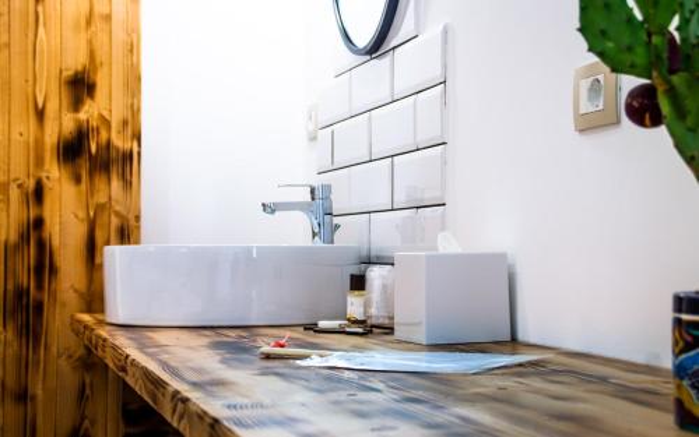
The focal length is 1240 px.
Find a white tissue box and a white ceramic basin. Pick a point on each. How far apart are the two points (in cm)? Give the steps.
White tissue box: at (452, 298), depth: about 169.6 cm
White ceramic basin: at (225, 284), depth: about 193.4 cm
Difference in the image plane: about 33.3 cm
Depth difference = 193.4 - 169.6 = 23.8 cm
Straight-line distance = sqrt(difference in the image plane^2 + depth difference^2) = sqrt(33.3^2 + 23.8^2) = 40.9 cm
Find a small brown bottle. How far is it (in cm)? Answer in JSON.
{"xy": [357, 300], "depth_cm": 189.4}
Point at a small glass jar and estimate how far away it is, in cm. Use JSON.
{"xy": [379, 295], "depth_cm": 189.1}
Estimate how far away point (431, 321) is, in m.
1.686
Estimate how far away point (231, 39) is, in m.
2.496
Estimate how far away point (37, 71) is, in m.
2.192
